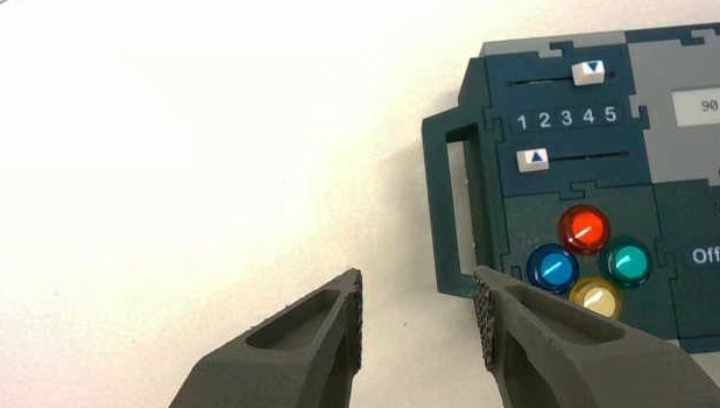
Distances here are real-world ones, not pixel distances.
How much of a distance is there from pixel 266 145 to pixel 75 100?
17.5 cm

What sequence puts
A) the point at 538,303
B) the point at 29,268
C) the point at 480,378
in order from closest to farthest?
the point at 538,303
the point at 480,378
the point at 29,268

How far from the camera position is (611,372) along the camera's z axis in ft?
0.243

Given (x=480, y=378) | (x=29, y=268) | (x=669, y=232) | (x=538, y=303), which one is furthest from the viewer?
(x=29, y=268)

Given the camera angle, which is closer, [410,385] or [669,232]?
[669,232]

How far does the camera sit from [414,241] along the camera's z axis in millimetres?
410

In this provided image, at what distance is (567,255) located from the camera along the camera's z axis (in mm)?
310

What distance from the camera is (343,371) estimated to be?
118 millimetres

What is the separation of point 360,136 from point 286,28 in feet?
0.393

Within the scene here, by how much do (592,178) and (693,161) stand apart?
0.228ft

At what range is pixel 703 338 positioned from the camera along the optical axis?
0.302 m

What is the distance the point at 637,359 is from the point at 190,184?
1.316ft

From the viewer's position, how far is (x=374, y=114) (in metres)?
0.429

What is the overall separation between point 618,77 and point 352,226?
0.225m

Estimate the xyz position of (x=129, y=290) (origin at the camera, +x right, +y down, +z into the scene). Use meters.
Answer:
(-0.187, 0.071, 0.421)

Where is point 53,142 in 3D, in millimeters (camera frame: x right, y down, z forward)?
(-264, -53, 445)

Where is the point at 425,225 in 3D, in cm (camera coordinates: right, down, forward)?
(5.4, 1.8, 41.2)

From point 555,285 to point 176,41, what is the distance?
37.2cm

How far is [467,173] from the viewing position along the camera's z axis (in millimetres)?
389

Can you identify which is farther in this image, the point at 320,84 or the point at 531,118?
the point at 320,84

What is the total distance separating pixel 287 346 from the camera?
9.0cm

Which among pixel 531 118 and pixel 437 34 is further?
pixel 437 34

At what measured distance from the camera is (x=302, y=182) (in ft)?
1.393
